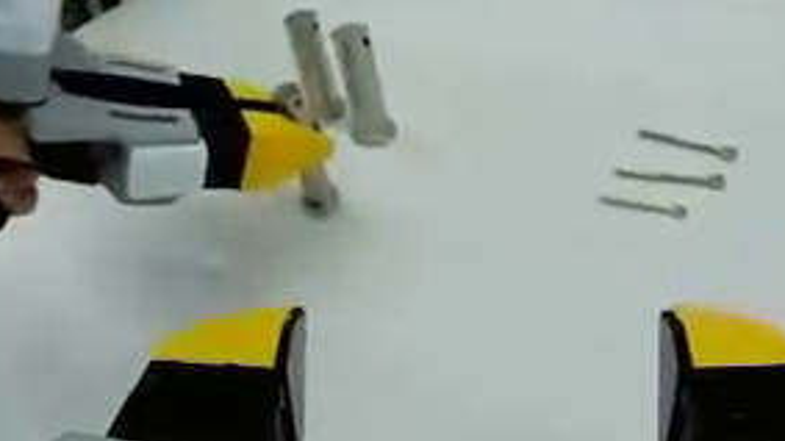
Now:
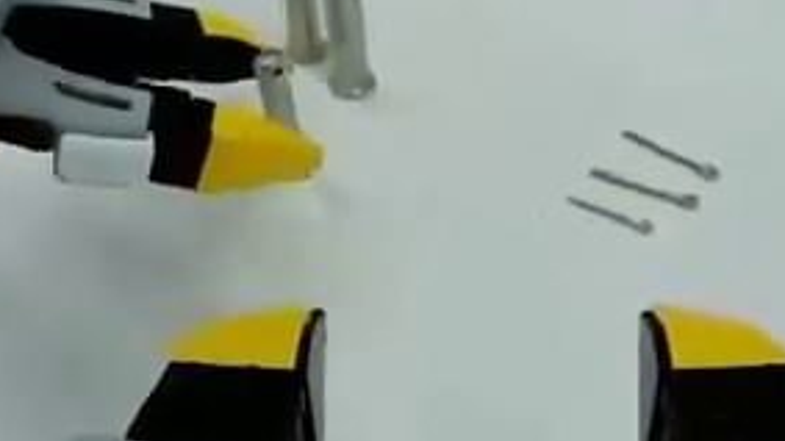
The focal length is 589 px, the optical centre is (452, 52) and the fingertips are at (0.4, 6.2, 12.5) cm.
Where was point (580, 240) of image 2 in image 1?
[609, 234]
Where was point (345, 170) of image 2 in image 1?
[378, 207]
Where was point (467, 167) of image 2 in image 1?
[495, 187]
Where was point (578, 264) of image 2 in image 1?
[604, 260]
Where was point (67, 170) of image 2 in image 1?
[132, 185]
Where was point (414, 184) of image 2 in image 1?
[447, 209]
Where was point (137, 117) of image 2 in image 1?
[187, 128]
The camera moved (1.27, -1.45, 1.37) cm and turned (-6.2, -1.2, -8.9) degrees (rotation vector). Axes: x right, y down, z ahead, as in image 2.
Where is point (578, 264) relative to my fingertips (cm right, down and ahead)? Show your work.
Match in image 1: (604, 260)
Lens distortion: large, but it mostly cancels out here
Corrected for the turn = (604, 260) rotated by (6.2, 1.2, 8.9) degrees = (584, 213)
Disparity in y = 213 - 264 = -51 px
Pixels from centre = 213 - 52 = 161 px
Depth = (focal length * move down - pixels from centre * move ahead) / disparity = (589 * (-1.45) - 161 * 1.37) / (-51) = (-854.05 - 220.57) / (-51) = -1074.62 / (-51) = 21.1 cm
Right of the camera ~ 4.8 cm
Down from the camera ~ 8.2 cm
From the fingertips = (right, down, depth) - fingertips = (4.8, 8.2, 21.1) - (0.4, 6.2, 12.5) = (4.4, 2.0, 8.6) cm
Between the fingers? no
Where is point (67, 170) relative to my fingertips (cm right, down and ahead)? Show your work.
Match in image 1: (132, 185)
Lens distortion: too large to triangulate
Depth by eye ~ 14.7 cm
Right of the camera ~ -11.6 cm
Down from the camera ~ 3.6 cm
From the fingertips = (right, down, depth) - fingertips = (-11.6, 3.6, 14.7) - (0.4, 6.2, 12.5) = (-12.0, -2.6, 2.2) cm
Between the fingers? no
